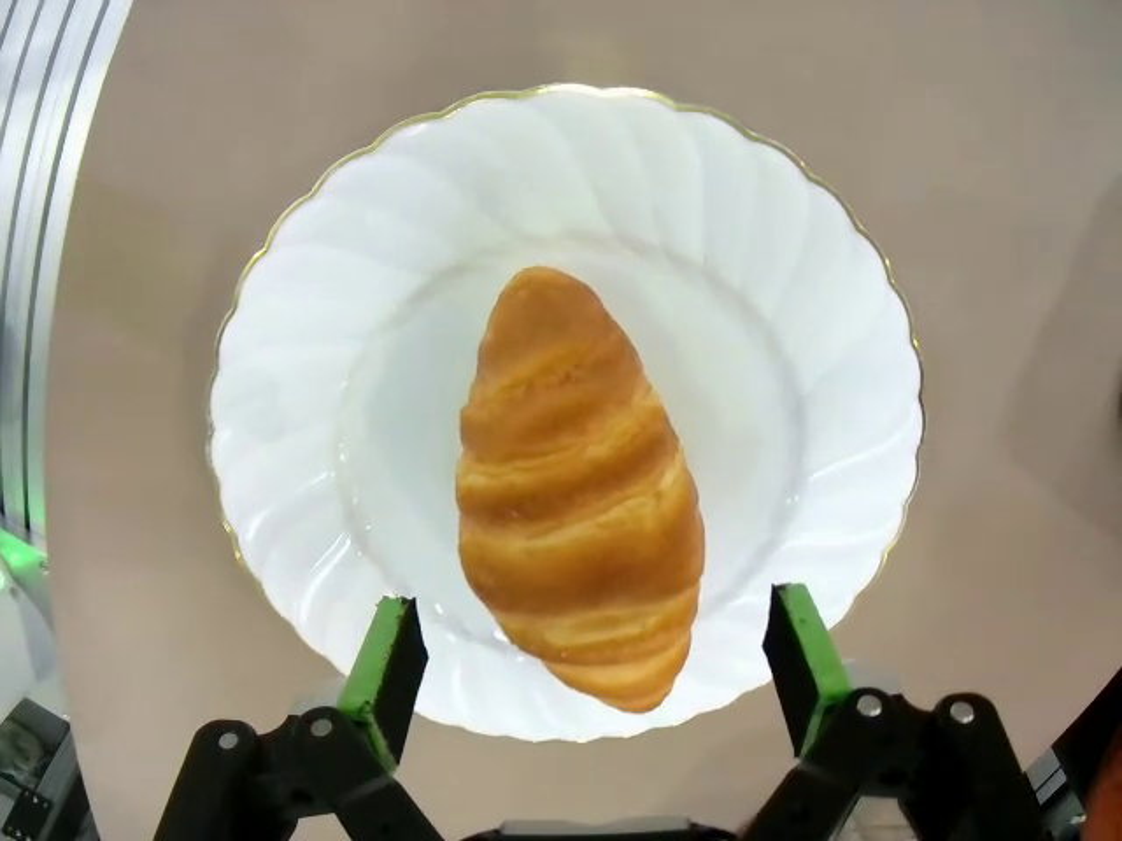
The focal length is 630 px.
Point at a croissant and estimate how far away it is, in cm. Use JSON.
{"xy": [581, 487], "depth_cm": 15.0}
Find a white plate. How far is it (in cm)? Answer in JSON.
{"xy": [824, 316], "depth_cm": 16.5}
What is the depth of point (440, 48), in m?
0.144
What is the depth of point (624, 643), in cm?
16.4
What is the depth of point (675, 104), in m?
0.140
